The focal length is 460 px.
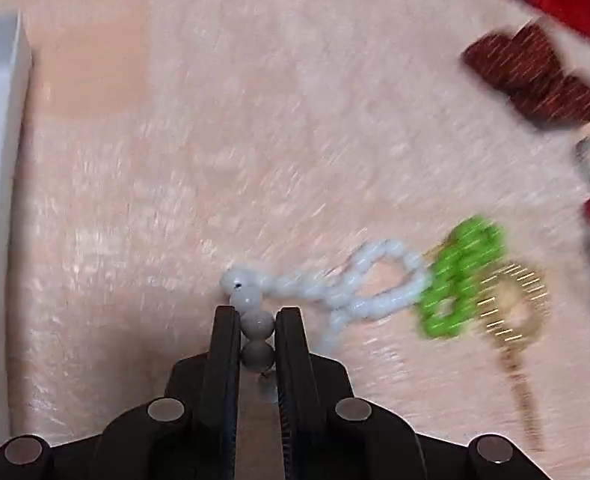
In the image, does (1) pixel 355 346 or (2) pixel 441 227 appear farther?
(2) pixel 441 227

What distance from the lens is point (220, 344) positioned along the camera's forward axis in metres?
0.10

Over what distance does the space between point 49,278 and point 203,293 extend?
0.06m

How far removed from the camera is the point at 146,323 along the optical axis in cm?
15.9

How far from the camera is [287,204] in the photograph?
7.84 inches

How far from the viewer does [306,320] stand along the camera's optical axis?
17.3cm

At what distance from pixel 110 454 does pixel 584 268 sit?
0.24 metres

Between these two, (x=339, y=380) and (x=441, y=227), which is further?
(x=441, y=227)

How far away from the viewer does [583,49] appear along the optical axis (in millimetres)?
372

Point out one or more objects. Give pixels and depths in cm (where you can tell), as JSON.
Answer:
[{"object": "dangling chain", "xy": [514, 314]}, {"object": "pink quilted bedspread", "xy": [259, 97], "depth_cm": 23.0}]

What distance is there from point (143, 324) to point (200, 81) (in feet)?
0.43

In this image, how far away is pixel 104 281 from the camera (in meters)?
0.16

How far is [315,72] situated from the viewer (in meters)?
0.25

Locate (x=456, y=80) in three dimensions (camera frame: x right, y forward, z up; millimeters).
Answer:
(108, 278, 103)

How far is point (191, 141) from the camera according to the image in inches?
8.10

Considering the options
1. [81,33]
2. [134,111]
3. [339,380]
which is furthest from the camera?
[81,33]

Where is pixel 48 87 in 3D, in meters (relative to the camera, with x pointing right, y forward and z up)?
(-0.127, 0.206, 0.078)

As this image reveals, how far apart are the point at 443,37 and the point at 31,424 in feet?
1.11
